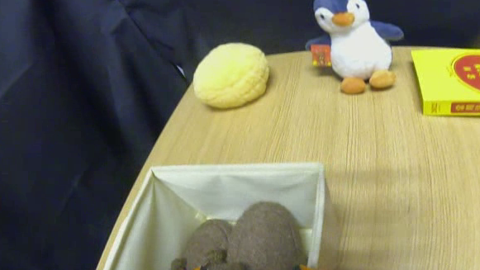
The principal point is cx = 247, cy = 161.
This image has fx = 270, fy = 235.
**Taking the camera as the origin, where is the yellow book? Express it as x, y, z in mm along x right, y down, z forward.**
(376, -155, 336)

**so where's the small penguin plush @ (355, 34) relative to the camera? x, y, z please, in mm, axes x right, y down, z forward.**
(193, -263, 408)

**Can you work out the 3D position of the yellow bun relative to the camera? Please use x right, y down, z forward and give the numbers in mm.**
(-35, -189, 507)

